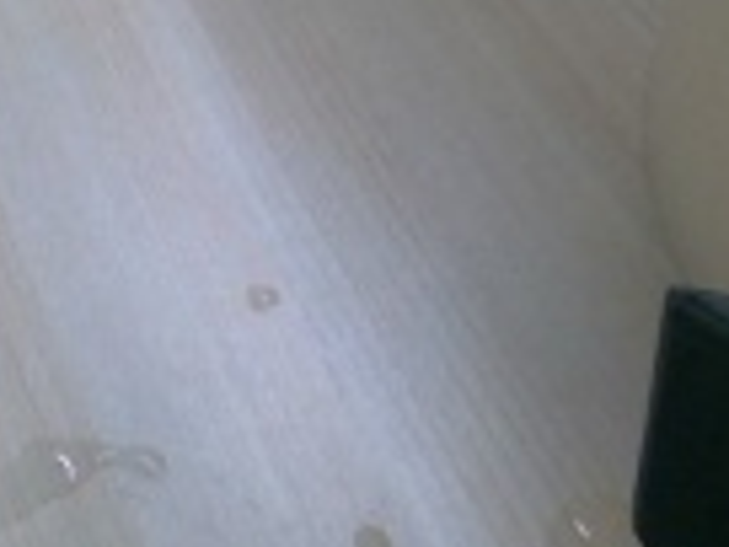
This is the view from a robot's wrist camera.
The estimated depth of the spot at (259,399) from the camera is 15.3 centimetres.
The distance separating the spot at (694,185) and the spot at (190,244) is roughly 6.8 centimetres.
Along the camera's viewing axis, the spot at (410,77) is 18.5 centimetres out.
